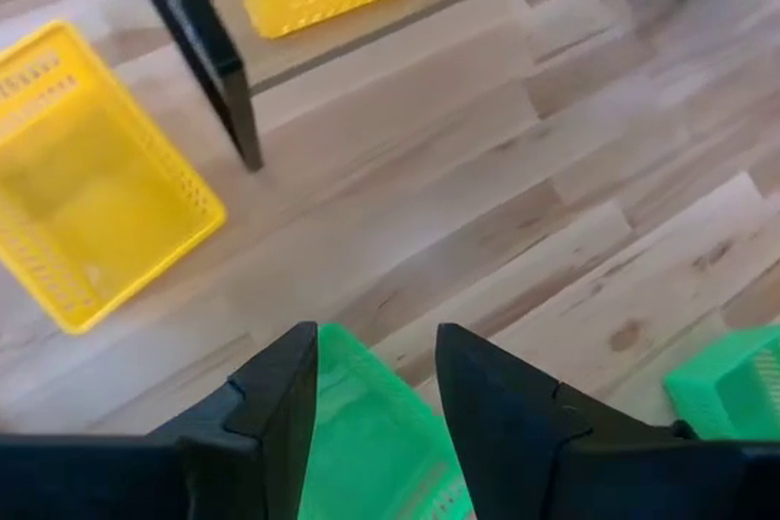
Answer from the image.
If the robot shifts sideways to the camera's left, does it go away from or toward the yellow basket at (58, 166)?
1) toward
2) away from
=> 1
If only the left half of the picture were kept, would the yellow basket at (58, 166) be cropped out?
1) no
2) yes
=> 1
